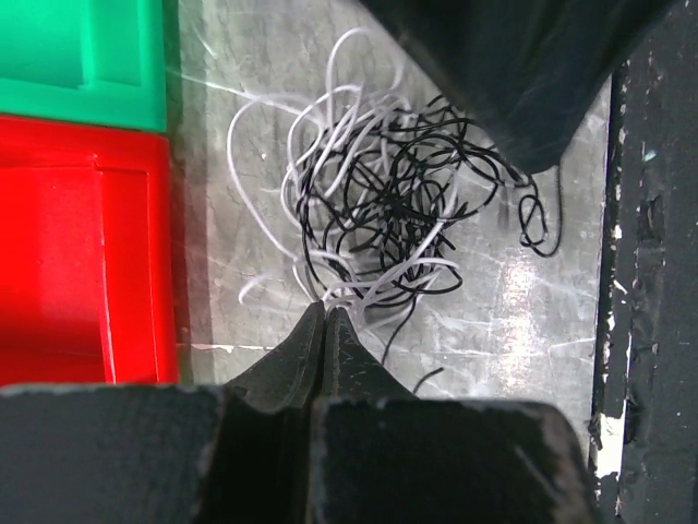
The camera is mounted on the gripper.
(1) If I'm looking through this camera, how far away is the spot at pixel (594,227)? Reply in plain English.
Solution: Relative to the camera, the spot at pixel (594,227) sits at a depth of 17.7 centimetres.
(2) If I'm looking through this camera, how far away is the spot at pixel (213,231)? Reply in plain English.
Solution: Relative to the camera, the spot at pixel (213,231) sits at a depth of 20.7 centimetres.
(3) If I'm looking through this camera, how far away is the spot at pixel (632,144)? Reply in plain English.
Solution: Relative to the camera, the spot at pixel (632,144) sits at a depth of 17.0 centimetres.
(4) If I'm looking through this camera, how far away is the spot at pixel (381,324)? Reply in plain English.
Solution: Relative to the camera, the spot at pixel (381,324) sits at a depth of 19.9 centimetres.
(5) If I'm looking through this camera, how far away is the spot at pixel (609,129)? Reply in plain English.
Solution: Relative to the camera, the spot at pixel (609,129) sits at a depth of 17.1 centimetres.
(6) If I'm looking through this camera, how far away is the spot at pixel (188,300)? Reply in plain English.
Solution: Relative to the camera, the spot at pixel (188,300) sits at a depth of 21.5 centimetres.
